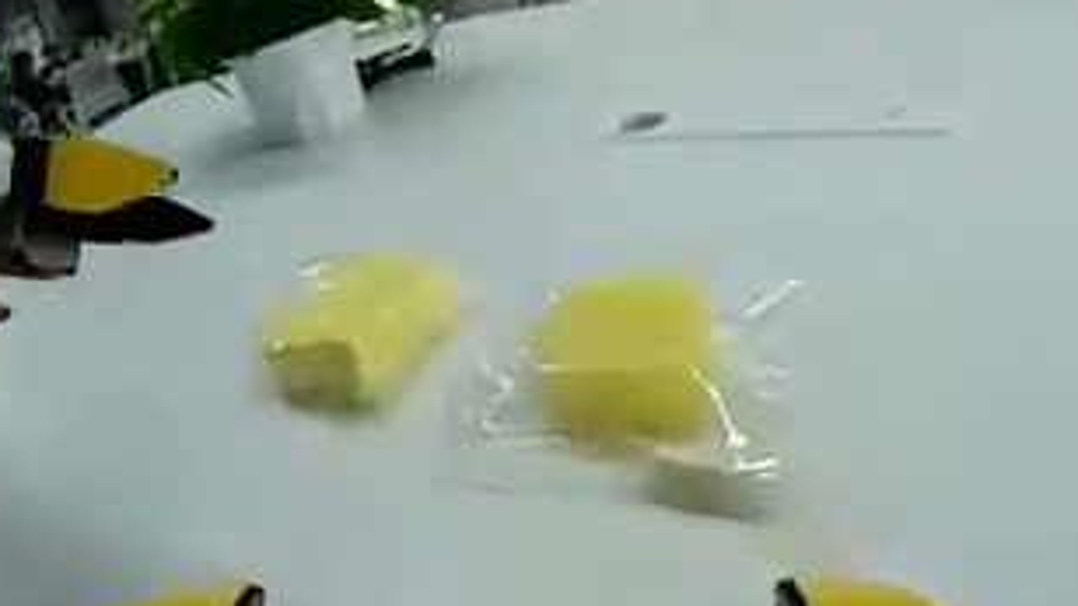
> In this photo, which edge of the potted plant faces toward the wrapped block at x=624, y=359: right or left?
right
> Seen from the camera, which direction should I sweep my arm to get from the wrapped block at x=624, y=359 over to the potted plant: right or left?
left
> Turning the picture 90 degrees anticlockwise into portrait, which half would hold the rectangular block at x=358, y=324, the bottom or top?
bottom
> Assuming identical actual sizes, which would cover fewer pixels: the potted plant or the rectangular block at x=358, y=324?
the potted plant
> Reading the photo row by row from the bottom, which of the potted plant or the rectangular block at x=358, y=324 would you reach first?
the rectangular block
